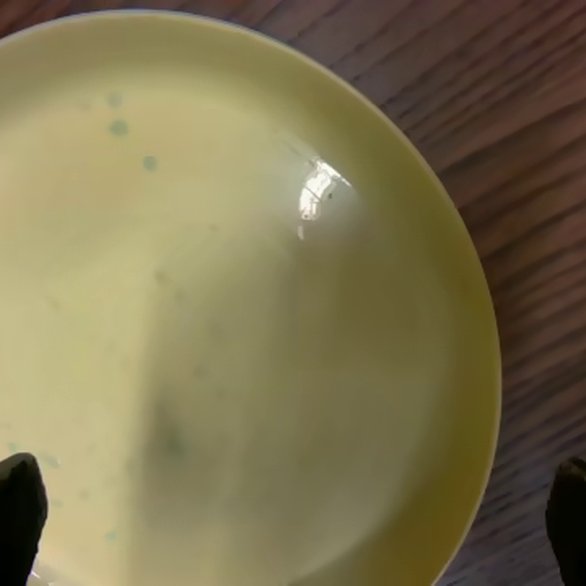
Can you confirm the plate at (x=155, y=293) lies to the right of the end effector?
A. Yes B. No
B
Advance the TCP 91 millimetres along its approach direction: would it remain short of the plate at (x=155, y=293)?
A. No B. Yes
A
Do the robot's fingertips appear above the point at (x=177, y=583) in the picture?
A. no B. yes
B
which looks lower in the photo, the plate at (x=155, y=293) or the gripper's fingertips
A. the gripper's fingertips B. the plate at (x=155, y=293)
A
